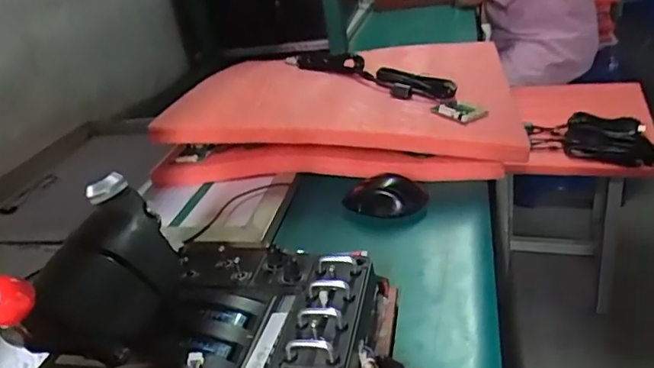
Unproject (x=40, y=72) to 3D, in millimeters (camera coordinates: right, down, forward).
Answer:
(-532, -207, 975)

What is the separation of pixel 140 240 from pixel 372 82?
0.542 m

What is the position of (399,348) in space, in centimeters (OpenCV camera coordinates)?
(6.2, 14.1, 45.1)

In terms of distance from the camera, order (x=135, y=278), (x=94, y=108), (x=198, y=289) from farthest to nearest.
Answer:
(x=94, y=108) > (x=198, y=289) > (x=135, y=278)

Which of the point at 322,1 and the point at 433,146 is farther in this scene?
the point at 322,1

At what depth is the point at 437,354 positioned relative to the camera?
0.439 meters

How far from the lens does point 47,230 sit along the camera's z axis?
0.694 metres

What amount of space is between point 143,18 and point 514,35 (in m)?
1.113

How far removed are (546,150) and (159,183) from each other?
0.877 metres

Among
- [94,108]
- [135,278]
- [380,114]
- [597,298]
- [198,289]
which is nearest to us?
[135,278]

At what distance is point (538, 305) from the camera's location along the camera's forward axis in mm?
1609

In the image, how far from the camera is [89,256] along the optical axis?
1.222 feet

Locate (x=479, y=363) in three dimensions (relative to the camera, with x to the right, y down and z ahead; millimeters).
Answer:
(123, 144, 423)

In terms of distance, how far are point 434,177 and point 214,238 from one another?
11.61 inches

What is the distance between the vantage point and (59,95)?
1.021m

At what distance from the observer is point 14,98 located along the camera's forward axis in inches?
35.79

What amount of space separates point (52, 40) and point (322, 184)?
27.54 inches

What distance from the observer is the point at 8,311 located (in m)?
0.143

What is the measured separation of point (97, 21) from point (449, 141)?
35.37 inches

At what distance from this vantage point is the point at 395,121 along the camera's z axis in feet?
2.309

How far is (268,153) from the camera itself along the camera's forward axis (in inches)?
28.52

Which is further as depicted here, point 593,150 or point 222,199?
point 593,150

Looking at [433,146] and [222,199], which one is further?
[222,199]
